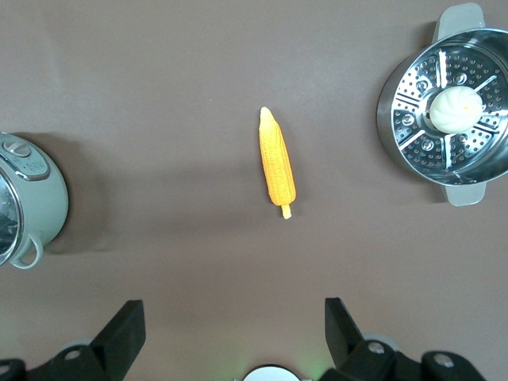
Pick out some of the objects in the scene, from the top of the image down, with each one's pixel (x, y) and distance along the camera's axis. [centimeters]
- metal steamer pot: [463, 51]; 50.5 cm
- white round object: [456, 109]; 49.9 cm
- white round object: [15, 147]; 53.6 cm
- yellow corn cob: [276, 165]; 54.9 cm
- metal steamer pot: [34, 198]; 53.3 cm

